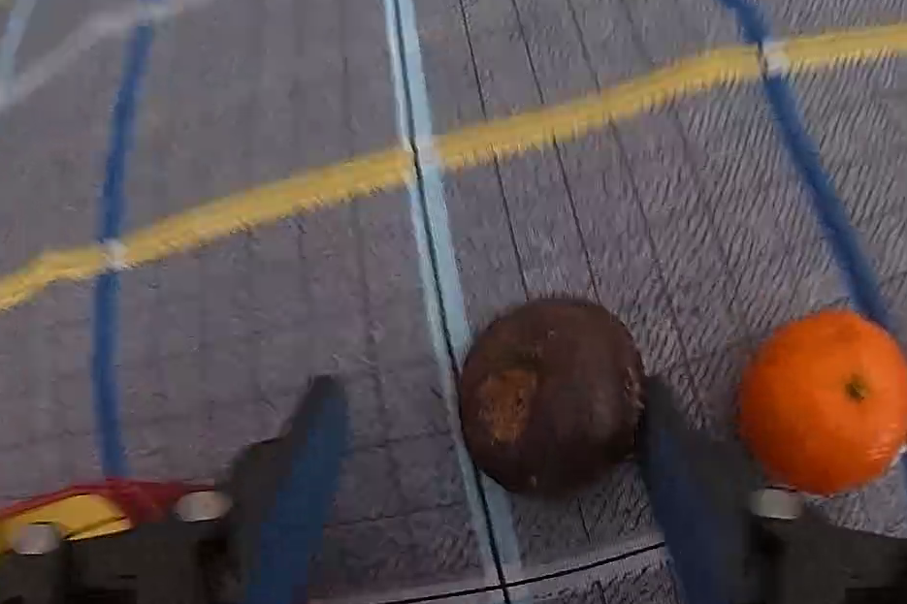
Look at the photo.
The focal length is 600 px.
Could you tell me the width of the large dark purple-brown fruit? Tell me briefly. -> Around 0.032 m across.
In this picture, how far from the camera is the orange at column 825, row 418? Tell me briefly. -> It's 0.097 m away.
